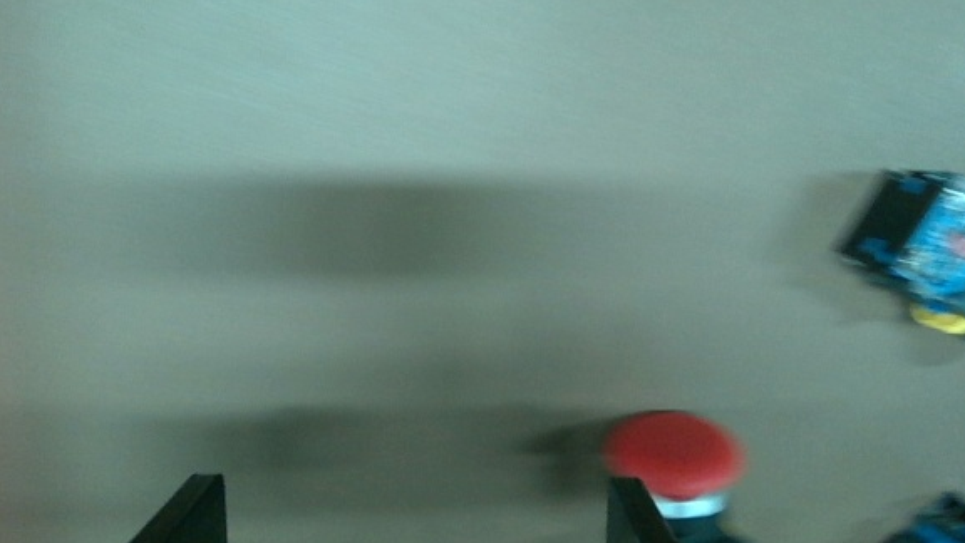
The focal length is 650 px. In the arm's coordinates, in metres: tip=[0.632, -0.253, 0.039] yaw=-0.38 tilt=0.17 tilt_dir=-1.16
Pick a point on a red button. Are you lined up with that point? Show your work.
Red button: at (686, 456)
Going straight down, the gripper lands at: (410, 409)
Offset right in the image ~ 0.091 m
Offset up in the image ~ -0.021 m
Image right, in the arm's axes = (cos(yaw), sin(yaw)) = (cos(-0.38), sin(-0.38)) = (0.929, -0.371)
Image up, in the arm's axes = (-sin(yaw), cos(yaw)) = (0.371, 0.929)
Move = offset right * image right + offset up * image up = 0.091 * (0.929, -0.371) + (-0.021) * (0.371, 0.929) = (0.077, -0.053) m
Goal = tip + move = (0.632, -0.253) + (0.077, -0.053) = (0.709, -0.306) m
Length of the move = sqrt(0.077**2 + (-0.053)**2) = 0.093 m
Lined up (within 0.02 m)? 0.093 >= 0.02, so no
